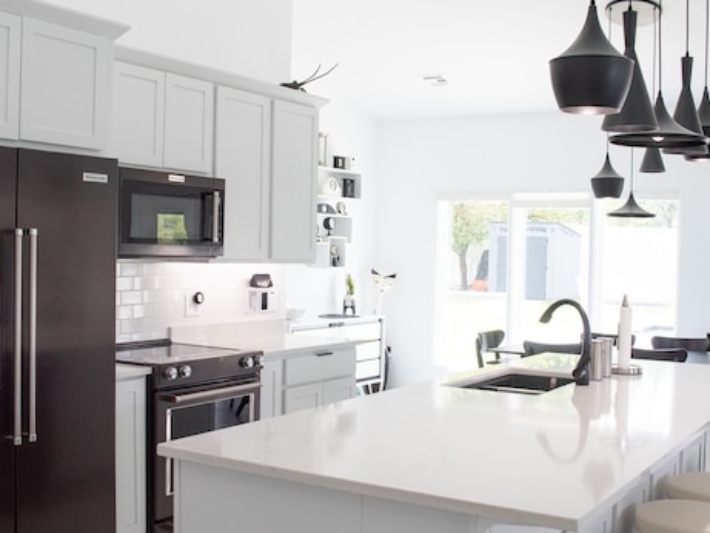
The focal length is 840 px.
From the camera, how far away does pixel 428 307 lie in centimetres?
862

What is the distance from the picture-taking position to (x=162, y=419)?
3712mm

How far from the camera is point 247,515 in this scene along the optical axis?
2130mm

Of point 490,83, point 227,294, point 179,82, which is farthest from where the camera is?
point 490,83

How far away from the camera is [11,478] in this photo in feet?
10.2

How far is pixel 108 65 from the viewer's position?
11.5ft

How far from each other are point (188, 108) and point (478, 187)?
15.3ft

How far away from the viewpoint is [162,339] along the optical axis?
4458 mm

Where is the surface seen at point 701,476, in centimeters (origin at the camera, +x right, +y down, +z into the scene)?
(118, 72, 284)

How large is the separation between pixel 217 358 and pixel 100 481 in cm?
79

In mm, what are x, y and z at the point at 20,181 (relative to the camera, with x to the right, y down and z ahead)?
(-1233, -315, 3108)

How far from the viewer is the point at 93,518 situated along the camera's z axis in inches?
135

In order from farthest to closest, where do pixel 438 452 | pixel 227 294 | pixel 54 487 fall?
pixel 227 294, pixel 54 487, pixel 438 452

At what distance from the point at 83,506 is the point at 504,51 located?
14.5ft

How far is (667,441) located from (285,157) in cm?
302

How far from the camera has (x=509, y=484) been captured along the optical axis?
6.03 feet

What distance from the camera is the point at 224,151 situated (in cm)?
442

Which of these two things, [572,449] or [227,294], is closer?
[572,449]

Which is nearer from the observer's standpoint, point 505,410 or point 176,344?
point 505,410

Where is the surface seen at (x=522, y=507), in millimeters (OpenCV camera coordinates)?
(337, 484, 1671)

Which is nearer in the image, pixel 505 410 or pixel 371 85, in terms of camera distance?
pixel 505 410

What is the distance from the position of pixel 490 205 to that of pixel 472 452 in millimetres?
6480

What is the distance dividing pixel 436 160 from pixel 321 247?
1.90 meters
